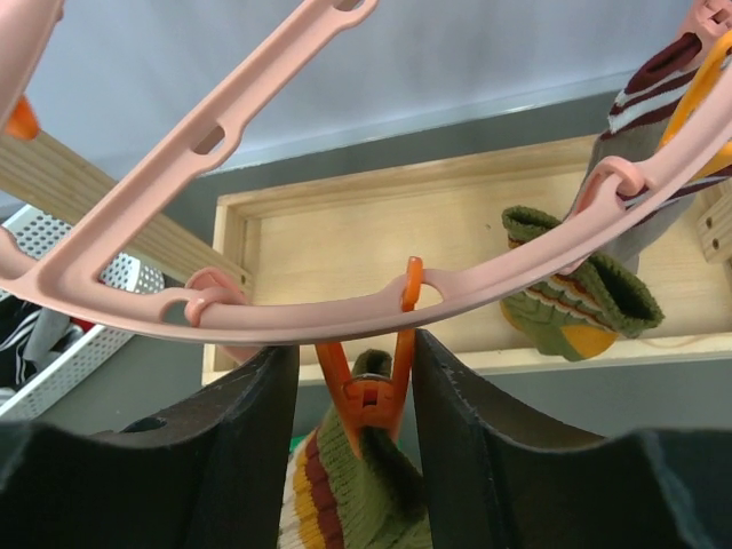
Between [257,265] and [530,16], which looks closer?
[530,16]

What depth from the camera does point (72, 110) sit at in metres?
0.56

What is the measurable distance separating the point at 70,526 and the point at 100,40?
0.57 metres

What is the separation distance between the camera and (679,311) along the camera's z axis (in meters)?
0.44

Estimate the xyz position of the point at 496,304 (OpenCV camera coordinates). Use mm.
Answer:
(142, 29, 486)

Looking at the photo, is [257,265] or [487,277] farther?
[257,265]

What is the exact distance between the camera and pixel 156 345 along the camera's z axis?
579 millimetres

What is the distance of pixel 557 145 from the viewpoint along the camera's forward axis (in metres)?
0.48

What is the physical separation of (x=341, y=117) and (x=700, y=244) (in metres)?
0.44

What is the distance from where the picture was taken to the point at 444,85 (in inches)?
22.02

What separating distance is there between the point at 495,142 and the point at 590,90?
13.7 centimetres

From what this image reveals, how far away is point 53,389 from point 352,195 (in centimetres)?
43.8

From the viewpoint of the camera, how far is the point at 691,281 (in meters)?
0.45

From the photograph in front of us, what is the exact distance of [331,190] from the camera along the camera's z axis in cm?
54.1

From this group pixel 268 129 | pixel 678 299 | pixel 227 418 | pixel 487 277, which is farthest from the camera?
pixel 268 129

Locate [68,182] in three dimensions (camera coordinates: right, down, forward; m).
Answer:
(-0.207, -0.067, 0.309)

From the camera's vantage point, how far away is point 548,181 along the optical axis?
1.695 feet

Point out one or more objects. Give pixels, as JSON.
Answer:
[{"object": "olive striped sock", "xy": [344, 502]}, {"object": "orange clip", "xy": [373, 378]}]
